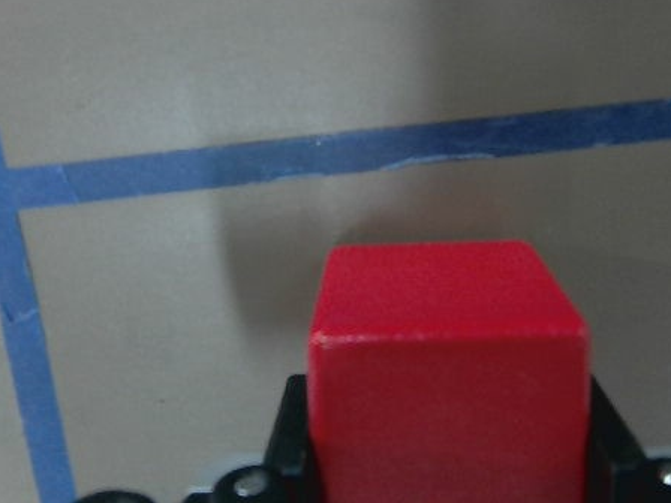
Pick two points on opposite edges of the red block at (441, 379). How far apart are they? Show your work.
Actual size ≈ 4.9 cm
Edges: (309, 379), (589, 379)
Size in the image = 589 − 309 = 280 px
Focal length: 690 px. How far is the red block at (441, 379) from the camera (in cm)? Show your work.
Depth = focal length × actual size / size in the image = 690 × 4.9 / 280 = 12.1 cm
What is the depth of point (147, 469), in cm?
18.1
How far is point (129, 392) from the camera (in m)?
0.177
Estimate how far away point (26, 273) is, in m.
0.171
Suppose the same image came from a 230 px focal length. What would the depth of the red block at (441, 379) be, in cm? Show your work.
Depth = focal length × actual size / size in the image = 230 × 4.9 / 280 = 4.0 cm
